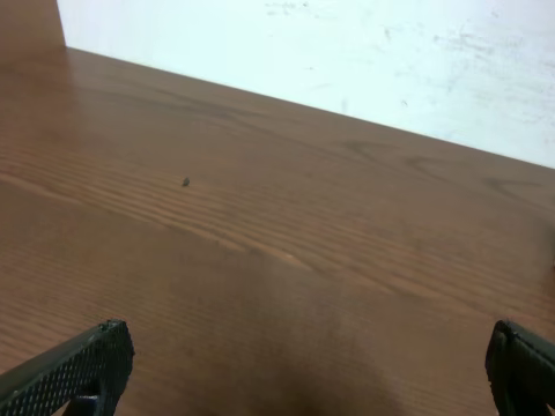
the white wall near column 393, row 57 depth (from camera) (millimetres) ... 526
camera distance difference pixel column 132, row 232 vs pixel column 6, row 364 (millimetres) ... 101
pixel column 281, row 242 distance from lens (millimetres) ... 352
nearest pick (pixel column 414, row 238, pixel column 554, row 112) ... pixel column 414, row 238
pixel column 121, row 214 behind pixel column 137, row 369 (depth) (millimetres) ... 112
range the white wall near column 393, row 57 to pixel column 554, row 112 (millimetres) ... 244
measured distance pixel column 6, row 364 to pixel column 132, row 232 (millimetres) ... 130
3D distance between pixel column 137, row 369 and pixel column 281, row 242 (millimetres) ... 160
